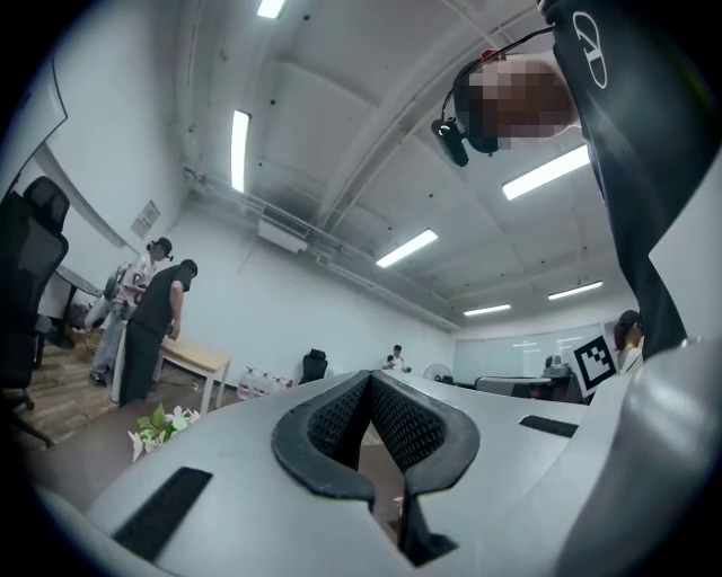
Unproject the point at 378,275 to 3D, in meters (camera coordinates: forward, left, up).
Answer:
(4.407, -0.317, 0.313)

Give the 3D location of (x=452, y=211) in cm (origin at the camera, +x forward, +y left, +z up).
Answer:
(264.4, -150.2, 132.8)

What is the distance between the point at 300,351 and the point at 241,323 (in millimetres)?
1197

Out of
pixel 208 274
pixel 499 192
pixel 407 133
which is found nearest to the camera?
pixel 407 133

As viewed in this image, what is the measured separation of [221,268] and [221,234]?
72.9 centimetres

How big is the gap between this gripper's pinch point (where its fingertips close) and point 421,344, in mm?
5191

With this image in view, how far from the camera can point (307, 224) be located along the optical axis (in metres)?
2.684

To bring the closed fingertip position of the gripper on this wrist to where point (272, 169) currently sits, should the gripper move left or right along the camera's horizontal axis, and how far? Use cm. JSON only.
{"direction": "left", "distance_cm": 156.5}

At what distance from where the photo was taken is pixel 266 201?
296.6 centimetres

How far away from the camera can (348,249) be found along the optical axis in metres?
3.673

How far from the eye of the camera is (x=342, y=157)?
2.070 m

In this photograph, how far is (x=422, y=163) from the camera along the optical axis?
2.017m

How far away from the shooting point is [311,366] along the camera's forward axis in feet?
9.401

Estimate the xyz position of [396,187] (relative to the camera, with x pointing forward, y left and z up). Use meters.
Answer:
(2.474, -0.480, 1.593)

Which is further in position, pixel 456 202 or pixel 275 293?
pixel 275 293

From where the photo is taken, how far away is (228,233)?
9.258ft

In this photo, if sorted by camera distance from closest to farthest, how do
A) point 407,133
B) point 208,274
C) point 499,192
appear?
point 407,133, point 499,192, point 208,274

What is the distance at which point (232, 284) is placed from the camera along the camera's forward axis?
2700 mm

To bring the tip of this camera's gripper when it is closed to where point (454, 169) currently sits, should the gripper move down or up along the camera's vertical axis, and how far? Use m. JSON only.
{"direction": "up", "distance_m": 1.714}

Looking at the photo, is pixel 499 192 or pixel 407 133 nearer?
pixel 407 133

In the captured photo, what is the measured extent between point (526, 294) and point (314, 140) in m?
6.282

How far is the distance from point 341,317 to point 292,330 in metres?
1.081

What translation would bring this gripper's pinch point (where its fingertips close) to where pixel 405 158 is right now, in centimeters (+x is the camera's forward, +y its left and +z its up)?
(188.9, -53.2, 183.9)

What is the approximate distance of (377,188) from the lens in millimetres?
2552

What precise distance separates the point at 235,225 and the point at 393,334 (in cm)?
446.2

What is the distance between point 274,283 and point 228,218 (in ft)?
5.802

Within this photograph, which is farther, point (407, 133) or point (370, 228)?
point (370, 228)
